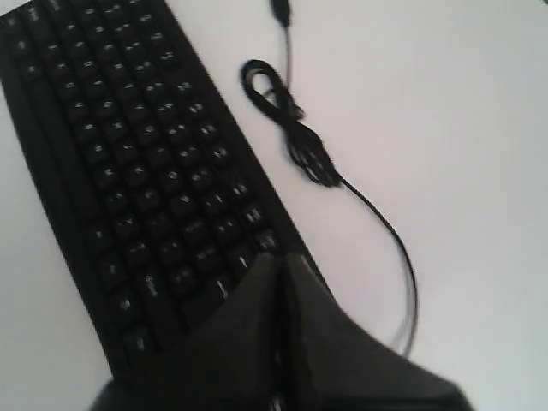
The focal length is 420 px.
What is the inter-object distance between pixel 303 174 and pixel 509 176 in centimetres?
14.2

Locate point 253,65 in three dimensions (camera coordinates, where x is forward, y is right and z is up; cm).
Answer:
(32.3, -1.5, 9.4)

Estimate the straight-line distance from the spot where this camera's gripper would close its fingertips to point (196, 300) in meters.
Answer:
0.15

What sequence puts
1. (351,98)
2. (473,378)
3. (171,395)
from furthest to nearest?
1. (351,98)
2. (473,378)
3. (171,395)

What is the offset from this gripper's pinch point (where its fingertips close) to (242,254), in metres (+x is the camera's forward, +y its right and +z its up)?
(0.142, -0.021, -0.008)

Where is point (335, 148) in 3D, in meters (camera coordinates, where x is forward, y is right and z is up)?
(0.306, 0.045, 0.029)

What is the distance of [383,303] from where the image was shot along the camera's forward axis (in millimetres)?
273

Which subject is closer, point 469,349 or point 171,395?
point 171,395

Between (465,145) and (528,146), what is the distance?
0.04 meters

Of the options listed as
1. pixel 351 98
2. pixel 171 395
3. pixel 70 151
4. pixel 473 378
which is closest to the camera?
pixel 171 395

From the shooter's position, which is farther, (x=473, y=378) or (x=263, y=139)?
(x=263, y=139)

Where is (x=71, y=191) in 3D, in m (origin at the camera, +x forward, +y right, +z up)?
(0.285, -0.135, -0.002)

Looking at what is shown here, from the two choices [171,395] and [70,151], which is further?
[70,151]

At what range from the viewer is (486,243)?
0.28 meters

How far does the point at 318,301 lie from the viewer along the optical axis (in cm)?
8.7

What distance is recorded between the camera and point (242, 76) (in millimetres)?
321

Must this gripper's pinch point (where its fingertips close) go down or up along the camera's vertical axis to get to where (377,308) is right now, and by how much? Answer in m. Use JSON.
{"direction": "down", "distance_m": 0.044}

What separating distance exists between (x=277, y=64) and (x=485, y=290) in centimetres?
21.5

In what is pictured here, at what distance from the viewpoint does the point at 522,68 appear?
31.8 centimetres

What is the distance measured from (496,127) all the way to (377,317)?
0.528 feet

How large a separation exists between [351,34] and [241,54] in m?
0.09

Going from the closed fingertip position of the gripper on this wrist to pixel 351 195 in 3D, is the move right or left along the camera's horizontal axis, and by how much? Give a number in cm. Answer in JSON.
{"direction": "right", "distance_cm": 5.3}

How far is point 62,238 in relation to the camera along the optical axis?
0.913 ft

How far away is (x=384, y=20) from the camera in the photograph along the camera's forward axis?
13.21 inches

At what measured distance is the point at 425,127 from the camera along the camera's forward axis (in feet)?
1.01

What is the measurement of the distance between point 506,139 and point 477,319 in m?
0.13

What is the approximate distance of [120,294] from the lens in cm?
26.1
